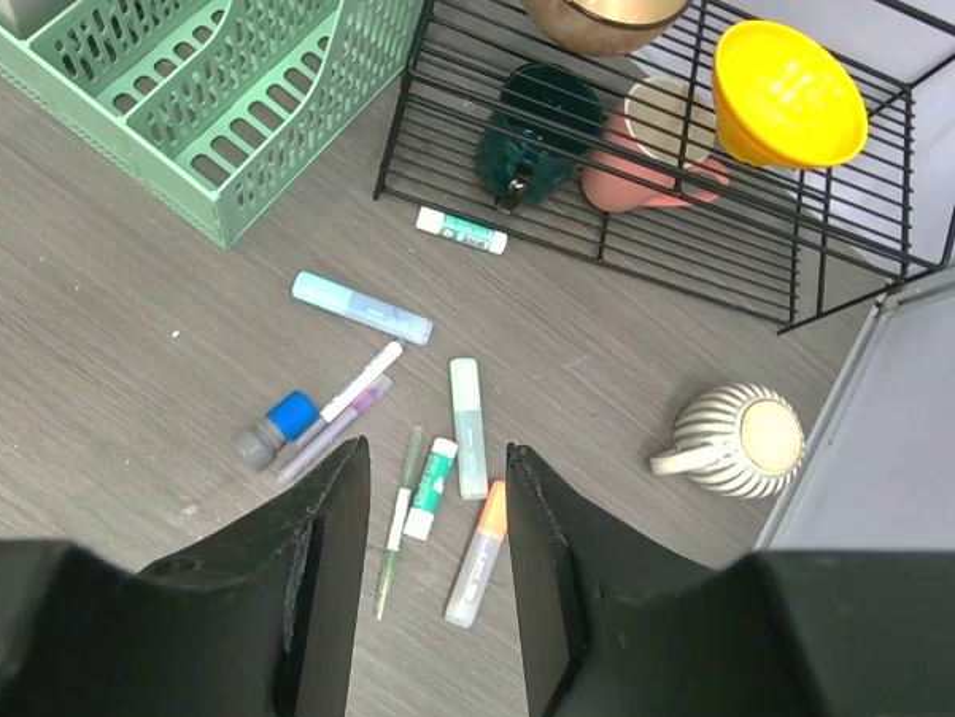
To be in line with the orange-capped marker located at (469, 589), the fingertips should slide 19 millimetres to the right.
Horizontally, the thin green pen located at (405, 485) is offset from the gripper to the left.
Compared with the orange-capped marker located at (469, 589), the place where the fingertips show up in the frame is higher.
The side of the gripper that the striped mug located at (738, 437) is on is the right.
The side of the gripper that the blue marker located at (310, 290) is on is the left.
